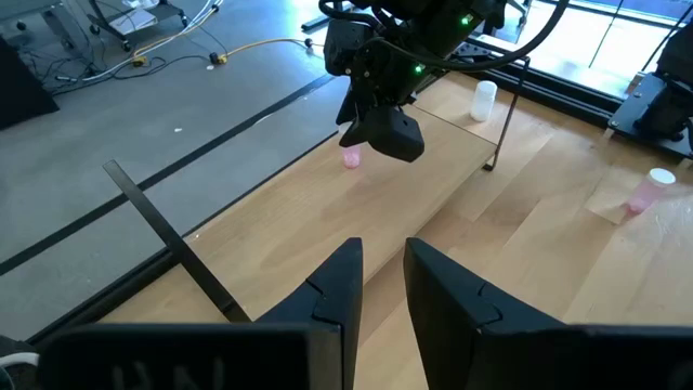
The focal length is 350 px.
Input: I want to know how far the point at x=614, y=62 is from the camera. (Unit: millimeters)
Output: 2003 millimeters.
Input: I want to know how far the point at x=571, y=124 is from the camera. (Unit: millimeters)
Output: 602 millimeters.
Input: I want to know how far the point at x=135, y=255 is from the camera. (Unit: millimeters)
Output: 1521 millimeters.
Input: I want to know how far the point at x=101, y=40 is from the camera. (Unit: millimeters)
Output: 2977 millimeters.
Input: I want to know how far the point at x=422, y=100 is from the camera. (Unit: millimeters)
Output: 664 millimeters.
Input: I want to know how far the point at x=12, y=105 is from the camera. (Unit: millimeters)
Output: 2198 millimeters.
